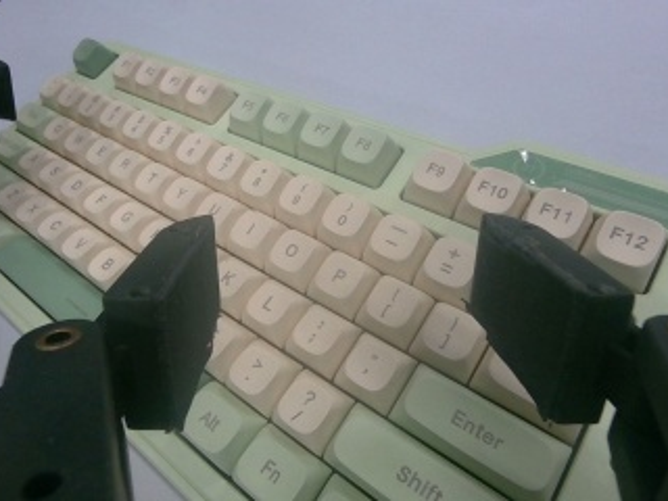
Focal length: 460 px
Prompt: Can you tell if the surface at (149, 416) is more than 20 cm away from the camera? (Y/N)
Response: N

Prompt: Estimate the distance between the camera and the surface at (631, 115). Answer in a sentence.
Response: The distance from the camera to the surface at (631, 115) is 20 cm.

Prompt: Quick check: how far is the surface at (51, 186) from the surface at (639, 180)? Answer in a sentence.
Response: Going straight from the surface at (51, 186) to the surface at (639, 180) covers 23 cm.

Prompt: The surface at (639, 180) is it farther from camera than the surface at (136, 193)? (Y/N)
Response: N

Prompt: How far away does the surface at (109, 224) sit from the point where this was shot? Answer in a sentence.
Response: From where the picture was taken, the surface at (109, 224) is about 18 cm away.

